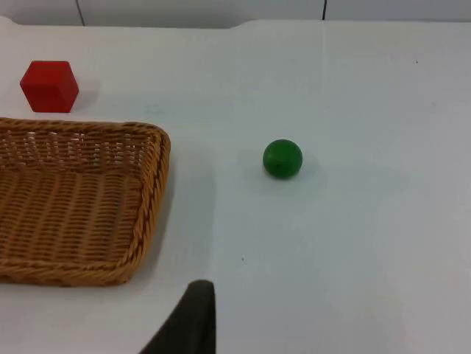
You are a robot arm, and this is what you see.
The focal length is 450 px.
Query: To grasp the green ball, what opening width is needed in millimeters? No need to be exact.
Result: 43
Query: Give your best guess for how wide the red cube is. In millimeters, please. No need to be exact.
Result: 72
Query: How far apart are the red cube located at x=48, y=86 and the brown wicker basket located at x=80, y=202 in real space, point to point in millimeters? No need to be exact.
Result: 176
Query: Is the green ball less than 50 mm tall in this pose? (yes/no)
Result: Yes
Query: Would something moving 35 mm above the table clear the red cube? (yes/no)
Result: No
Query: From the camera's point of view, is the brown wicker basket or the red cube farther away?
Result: red cube
